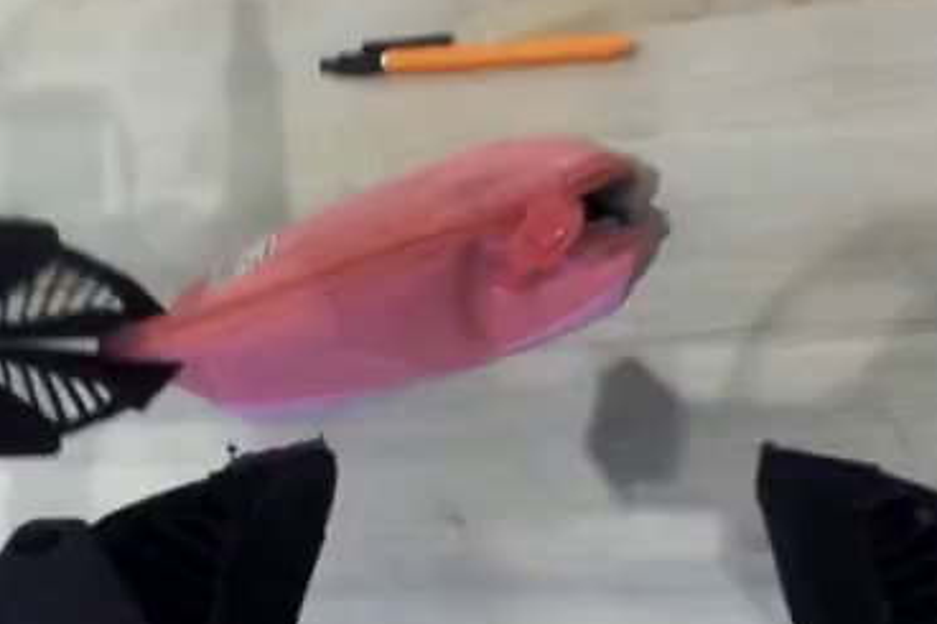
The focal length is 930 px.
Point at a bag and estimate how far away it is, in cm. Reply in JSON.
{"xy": [472, 258], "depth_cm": 33.7}
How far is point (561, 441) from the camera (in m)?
0.424
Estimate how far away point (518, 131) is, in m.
0.417
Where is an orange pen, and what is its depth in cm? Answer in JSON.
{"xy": [421, 52], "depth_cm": 41.7}
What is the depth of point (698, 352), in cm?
40.3
